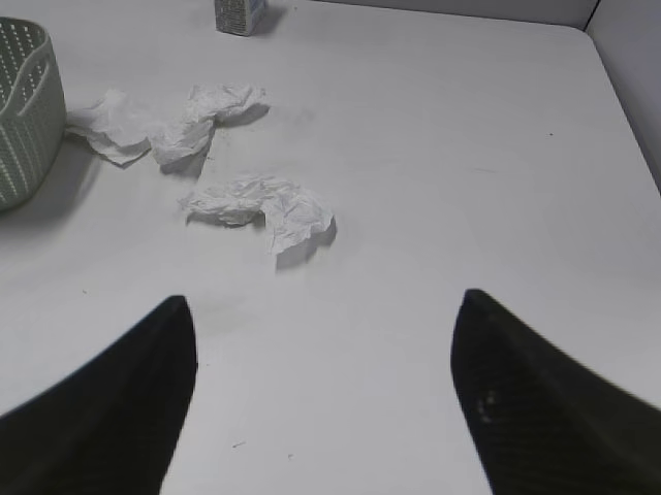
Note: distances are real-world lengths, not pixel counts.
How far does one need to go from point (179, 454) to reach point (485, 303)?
0.812 ft

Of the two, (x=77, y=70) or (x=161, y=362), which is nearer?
(x=161, y=362)

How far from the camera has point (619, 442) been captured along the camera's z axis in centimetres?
6.4

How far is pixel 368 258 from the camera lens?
15.30 inches

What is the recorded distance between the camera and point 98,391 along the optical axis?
0.079 m

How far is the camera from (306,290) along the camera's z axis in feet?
1.208

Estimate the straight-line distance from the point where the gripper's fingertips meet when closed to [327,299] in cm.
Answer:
24.4

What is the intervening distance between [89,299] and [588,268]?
368 millimetres

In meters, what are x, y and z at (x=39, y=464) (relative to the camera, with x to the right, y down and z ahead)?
(-0.035, 0.028, 0.060)

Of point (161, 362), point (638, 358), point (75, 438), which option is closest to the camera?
point (75, 438)

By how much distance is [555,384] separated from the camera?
0.080 metres

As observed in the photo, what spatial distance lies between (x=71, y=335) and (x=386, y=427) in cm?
21.4

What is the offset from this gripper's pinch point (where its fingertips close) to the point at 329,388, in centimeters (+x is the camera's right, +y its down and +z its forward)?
(-0.1, 7.6, 20.1)

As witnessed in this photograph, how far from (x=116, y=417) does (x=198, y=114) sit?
42.8 cm

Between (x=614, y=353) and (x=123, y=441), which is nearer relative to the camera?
(x=123, y=441)

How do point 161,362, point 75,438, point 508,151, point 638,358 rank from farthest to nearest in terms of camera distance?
point 508,151 → point 638,358 → point 161,362 → point 75,438

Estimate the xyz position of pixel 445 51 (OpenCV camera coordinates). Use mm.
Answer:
(128, -202, 578)

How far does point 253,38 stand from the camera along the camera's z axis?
58.2cm

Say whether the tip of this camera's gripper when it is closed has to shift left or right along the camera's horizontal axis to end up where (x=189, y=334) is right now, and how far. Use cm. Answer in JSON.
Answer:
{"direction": "left", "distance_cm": 3.1}

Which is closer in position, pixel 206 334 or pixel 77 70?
pixel 206 334

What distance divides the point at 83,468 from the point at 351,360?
27.8 centimetres

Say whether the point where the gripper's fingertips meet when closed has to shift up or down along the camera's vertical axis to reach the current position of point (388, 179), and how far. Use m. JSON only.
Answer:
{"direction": "up", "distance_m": 0.068}

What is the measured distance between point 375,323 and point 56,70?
33.4 cm

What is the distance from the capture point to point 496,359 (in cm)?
9.7

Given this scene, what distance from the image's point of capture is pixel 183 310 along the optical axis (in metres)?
0.109

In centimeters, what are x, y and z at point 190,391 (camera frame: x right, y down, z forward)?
(-3.2, 3.7, 11.5)

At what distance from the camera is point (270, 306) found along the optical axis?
0.359 m
